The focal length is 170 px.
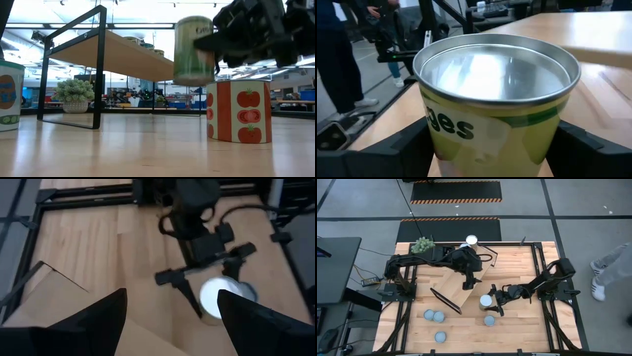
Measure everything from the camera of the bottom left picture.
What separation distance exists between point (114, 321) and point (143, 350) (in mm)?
189

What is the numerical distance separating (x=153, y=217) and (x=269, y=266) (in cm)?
36.6

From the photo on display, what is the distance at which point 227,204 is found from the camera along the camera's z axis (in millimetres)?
541

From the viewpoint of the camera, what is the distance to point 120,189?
578 mm

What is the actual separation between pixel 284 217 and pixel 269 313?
31.19 inches

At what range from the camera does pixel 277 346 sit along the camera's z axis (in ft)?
0.196

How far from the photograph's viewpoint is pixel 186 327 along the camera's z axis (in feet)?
1.284

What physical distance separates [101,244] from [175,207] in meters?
0.309

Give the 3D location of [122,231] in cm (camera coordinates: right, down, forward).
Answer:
(-10.8, -11.1, 51.0)

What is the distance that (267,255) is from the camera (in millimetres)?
463

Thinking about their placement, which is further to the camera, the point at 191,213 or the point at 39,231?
the point at 39,231

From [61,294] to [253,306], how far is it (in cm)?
29.4

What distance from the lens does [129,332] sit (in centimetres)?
25.5

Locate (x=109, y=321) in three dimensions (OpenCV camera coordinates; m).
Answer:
(-0.022, 0.024, 0.076)

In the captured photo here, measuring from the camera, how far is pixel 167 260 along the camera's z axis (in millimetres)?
464

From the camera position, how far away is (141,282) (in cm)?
44.1

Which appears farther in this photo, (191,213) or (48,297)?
(48,297)

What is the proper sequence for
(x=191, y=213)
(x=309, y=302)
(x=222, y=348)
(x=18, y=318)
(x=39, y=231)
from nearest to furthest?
(x=191, y=213), (x=18, y=318), (x=222, y=348), (x=309, y=302), (x=39, y=231)

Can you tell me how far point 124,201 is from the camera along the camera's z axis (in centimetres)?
54.7

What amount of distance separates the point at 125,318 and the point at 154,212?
48.2 cm

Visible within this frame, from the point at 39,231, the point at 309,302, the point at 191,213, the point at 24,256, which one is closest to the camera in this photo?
the point at 191,213

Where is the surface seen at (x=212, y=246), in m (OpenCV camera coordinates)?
(0.079, -0.029, 0.237)
